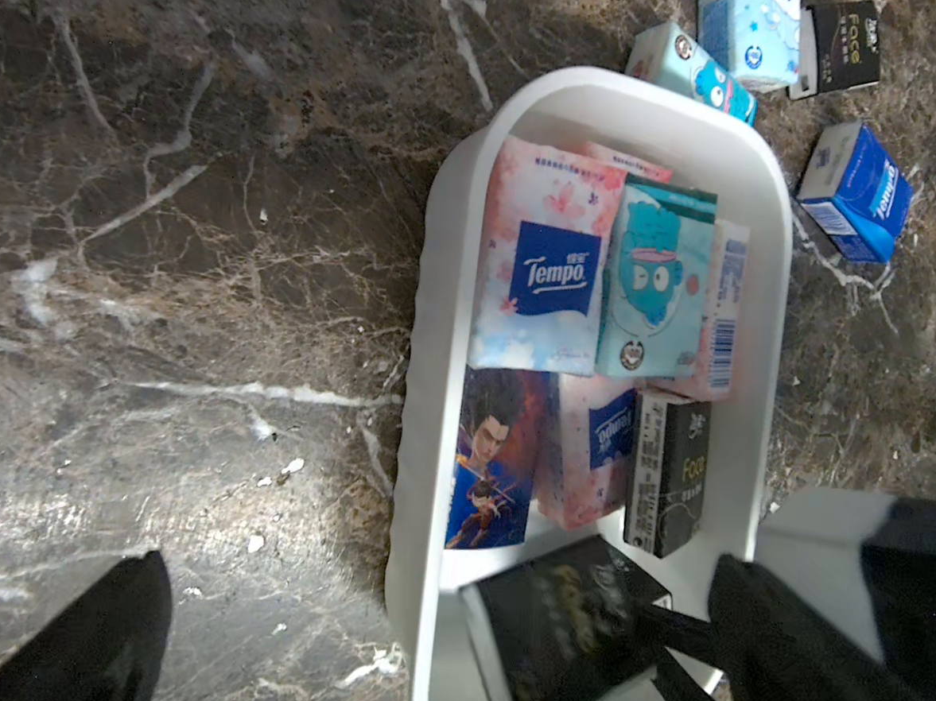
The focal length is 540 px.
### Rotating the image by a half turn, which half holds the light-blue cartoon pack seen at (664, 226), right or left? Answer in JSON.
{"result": "left"}

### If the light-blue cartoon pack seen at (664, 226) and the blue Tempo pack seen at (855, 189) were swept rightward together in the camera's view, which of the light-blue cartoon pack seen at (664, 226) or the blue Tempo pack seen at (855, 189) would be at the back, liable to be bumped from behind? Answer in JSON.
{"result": "the light-blue cartoon pack"}

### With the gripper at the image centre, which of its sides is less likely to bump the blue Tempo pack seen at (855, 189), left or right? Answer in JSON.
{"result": "left"}

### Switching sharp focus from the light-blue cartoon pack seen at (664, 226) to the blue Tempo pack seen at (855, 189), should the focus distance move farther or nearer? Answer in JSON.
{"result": "farther"}

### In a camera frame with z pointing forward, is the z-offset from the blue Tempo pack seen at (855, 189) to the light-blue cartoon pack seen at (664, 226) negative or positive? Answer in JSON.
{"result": "negative"}

